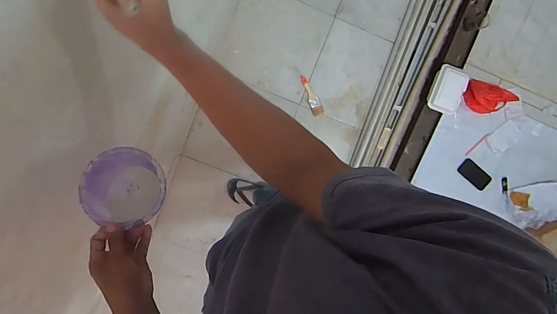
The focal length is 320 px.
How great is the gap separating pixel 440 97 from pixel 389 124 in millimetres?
229

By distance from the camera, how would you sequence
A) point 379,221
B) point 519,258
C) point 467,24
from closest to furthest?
point 519,258 → point 379,221 → point 467,24

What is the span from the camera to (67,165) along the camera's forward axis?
562 mm

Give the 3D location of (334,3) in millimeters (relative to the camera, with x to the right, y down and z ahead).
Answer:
(238, -654, 1379)

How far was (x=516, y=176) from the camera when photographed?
1.48 m

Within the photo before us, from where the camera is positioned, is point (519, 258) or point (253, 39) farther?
point (253, 39)

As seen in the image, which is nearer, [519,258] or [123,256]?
[519,258]

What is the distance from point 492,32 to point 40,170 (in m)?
1.66

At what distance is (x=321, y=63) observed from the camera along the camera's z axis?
4.646 feet

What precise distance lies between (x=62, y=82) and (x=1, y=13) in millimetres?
144

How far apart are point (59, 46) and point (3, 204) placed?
23.0 centimetres

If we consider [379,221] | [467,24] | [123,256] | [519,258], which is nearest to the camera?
[519,258]

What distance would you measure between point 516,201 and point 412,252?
1608 mm

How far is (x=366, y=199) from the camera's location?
305 mm

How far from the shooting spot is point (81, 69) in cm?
49.3

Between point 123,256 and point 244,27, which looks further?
point 244,27

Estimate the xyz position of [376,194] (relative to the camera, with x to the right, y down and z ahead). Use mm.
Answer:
(93, 35, 304)

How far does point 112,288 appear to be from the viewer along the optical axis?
0.46 meters

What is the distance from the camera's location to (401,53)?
1.38 m

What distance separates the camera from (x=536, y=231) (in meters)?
1.49

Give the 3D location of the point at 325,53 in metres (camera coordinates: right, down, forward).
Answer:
(0.207, -0.454, 1.410)

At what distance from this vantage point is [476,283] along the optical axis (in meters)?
0.20

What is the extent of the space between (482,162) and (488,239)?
1.52 m
